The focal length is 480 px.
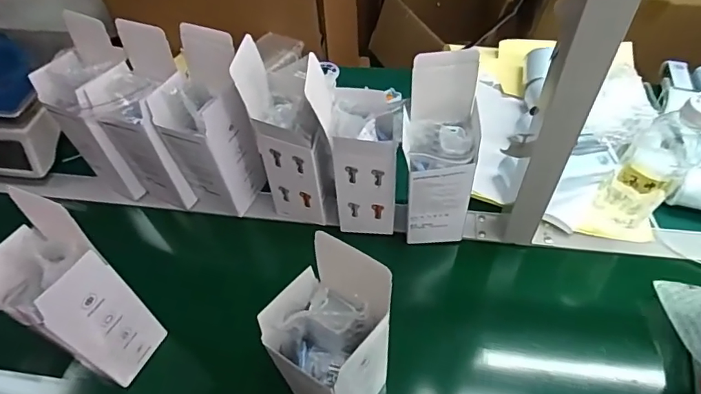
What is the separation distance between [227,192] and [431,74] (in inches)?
11.81

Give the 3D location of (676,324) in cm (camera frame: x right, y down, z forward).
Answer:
(35.8, 13.9, 52.8)

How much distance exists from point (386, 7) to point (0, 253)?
137.8 cm

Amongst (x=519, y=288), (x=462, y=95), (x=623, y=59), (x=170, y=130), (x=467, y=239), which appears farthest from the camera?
(x=519, y=288)

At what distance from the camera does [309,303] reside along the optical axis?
0.422m

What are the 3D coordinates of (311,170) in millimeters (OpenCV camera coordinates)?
(-44, -31, 556)

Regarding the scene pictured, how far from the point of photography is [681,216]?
612mm

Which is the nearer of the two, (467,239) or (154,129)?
(154,129)

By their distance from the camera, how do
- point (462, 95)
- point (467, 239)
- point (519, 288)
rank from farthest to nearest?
1. point (519, 288)
2. point (467, 239)
3. point (462, 95)

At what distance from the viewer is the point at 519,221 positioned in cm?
58.0

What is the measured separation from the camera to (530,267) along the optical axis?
0.781m

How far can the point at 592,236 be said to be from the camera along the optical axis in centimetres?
62.6

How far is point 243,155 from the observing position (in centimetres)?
61.8

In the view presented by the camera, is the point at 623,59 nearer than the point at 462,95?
No

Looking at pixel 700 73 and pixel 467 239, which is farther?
pixel 700 73

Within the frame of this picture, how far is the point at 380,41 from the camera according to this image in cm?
159.5

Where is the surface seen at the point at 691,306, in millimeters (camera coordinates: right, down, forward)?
(374, 119, 526)

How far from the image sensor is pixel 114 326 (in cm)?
49.6

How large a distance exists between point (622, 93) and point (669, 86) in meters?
0.108

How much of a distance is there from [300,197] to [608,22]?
1.281ft

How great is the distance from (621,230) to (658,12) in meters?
0.826

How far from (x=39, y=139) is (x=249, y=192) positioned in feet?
1.037

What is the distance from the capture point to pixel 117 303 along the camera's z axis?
485 mm
